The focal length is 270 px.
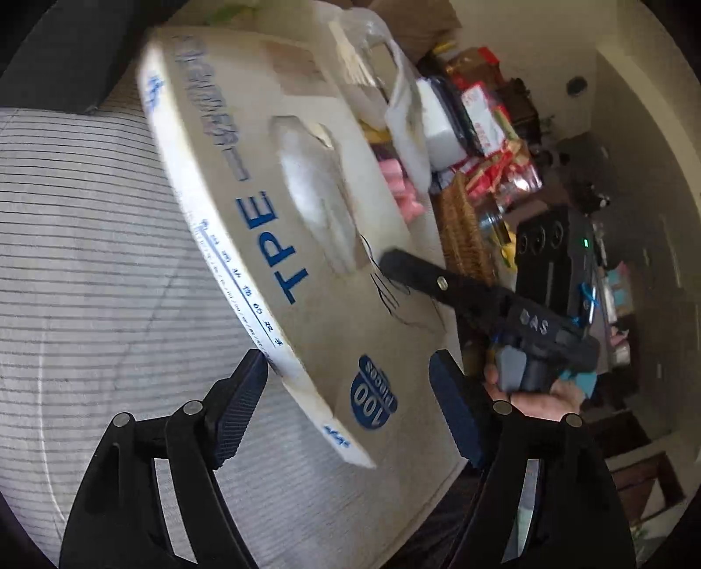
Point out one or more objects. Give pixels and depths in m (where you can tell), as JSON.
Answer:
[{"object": "white glove box", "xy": [307, 219], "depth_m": 0.136}, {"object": "striped tablecloth", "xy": [88, 263]}]

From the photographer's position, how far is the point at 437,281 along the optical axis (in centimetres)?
16.5

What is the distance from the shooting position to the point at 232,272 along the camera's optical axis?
10.4 centimetres

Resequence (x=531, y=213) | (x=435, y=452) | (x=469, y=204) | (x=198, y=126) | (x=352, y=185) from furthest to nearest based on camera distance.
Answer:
(x=531, y=213), (x=469, y=204), (x=435, y=452), (x=352, y=185), (x=198, y=126)

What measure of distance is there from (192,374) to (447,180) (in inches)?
24.24

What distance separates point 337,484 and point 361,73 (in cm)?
34.4

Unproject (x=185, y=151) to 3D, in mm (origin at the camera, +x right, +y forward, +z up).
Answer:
(-66, 86, 54)

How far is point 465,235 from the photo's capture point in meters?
0.38

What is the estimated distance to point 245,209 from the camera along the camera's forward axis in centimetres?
10.6

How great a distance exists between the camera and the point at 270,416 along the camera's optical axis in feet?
0.45

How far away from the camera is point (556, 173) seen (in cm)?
239.8

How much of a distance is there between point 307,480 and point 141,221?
0.18 metres

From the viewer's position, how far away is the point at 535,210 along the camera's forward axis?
1461 millimetres

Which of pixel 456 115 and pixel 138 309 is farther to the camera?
pixel 456 115

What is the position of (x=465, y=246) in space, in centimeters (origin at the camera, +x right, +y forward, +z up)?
(17.9, 38.4, 5.5)

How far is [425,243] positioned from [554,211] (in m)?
0.22

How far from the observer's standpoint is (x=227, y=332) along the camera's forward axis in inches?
5.19

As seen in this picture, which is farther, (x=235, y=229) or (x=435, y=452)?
(x=435, y=452)
